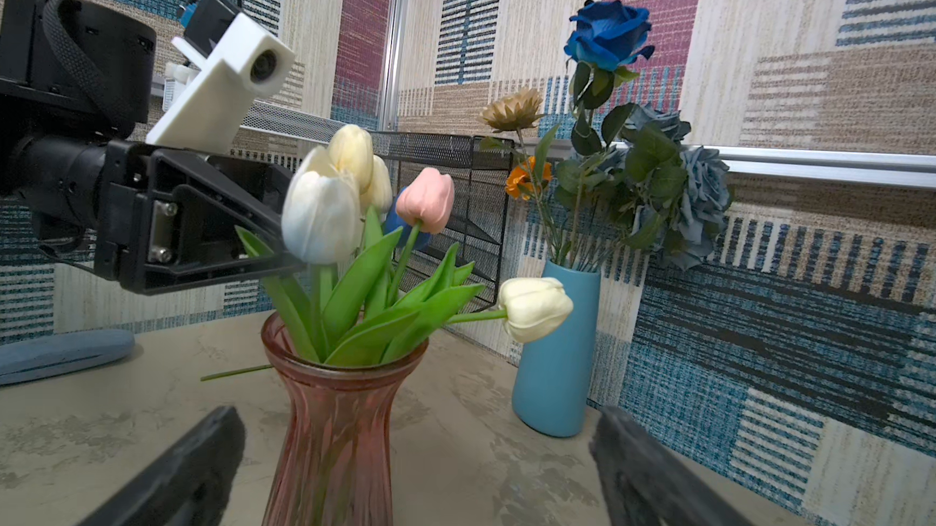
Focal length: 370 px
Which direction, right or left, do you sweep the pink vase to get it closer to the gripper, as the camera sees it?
right
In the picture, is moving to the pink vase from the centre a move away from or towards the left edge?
towards
